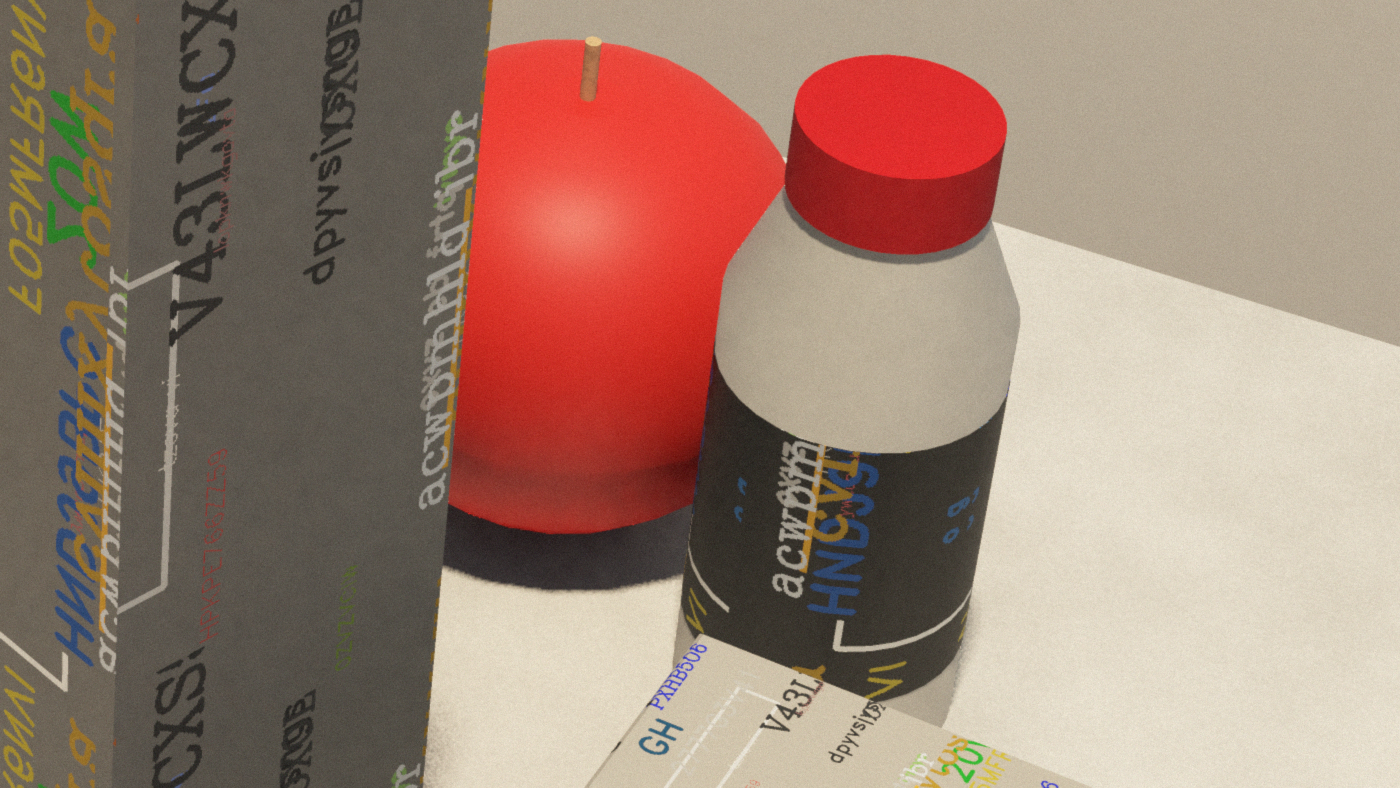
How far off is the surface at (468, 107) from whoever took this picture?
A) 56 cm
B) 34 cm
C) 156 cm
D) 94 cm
A
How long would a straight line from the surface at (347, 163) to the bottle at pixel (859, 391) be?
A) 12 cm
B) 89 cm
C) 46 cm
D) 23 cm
A
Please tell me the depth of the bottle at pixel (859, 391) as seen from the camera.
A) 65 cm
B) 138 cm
A
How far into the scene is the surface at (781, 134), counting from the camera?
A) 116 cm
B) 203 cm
A
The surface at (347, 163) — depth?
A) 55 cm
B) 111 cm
A
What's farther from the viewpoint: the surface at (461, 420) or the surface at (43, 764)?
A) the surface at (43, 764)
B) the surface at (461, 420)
B
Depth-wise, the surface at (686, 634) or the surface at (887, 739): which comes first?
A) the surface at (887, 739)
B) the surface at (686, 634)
A
